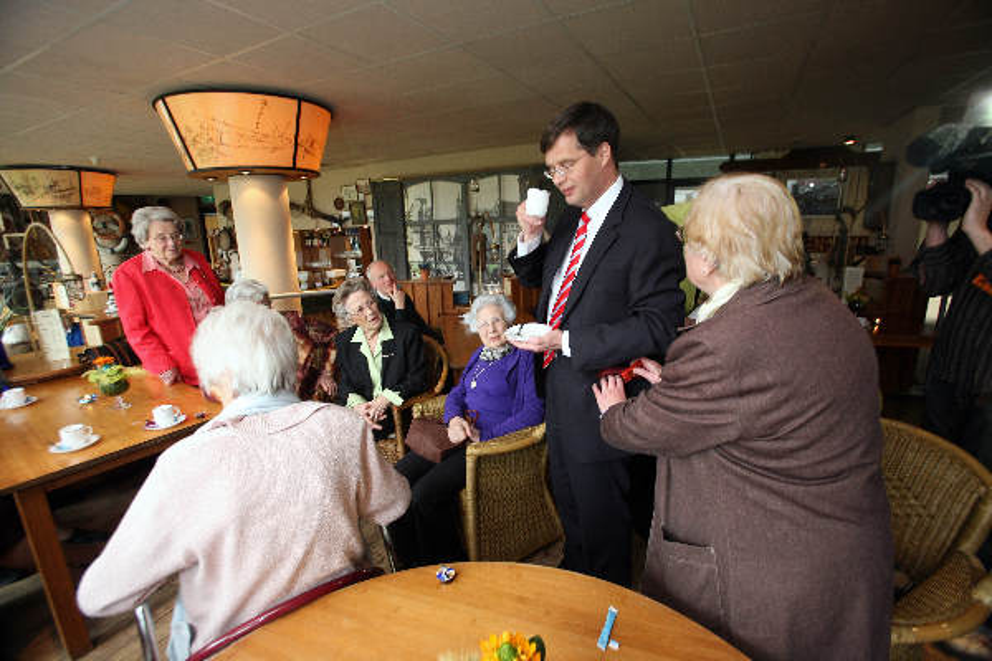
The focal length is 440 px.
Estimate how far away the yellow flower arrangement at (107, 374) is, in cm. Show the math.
Edges: (93, 361), (129, 388)
Real size ≈ 22.6 cm
Size in pixels = √((129 - 93)² + (388 - 361)²) = 45 px
Distance = focal length × real size / size in pixels = 440 × 22.6 / 45 = 221.0 cm
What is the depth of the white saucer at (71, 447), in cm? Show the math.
Edges: (48, 451), (99, 440)
Real size ≈ 21.0 cm
Size in pixels = √((99 - 48)² + (451 - 440)²) = 52 px
Distance = focal length × real size / size in pixels = 440 × 21.0 / 52 = 177.7 cm
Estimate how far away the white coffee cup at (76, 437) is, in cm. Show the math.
Edges: (57, 442), (95, 437)
Real size ≈ 15.6 cm
Size in pixels = √((95 - 57)² + (442 - 437)²) = 38 px
Distance = focal length × real size / size in pixels = 440 × 15.6 / 38 = 180.6 cm
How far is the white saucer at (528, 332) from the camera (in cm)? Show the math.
Edges: (505, 334), (552, 329)
Real size ≈ 15.3 cm
Size in pixels = √((552 - 505)² + (334 - 329)²) = 47 px
Distance = focal length × real size / size in pixels = 440 × 15.3 / 47 = 143.2 cm
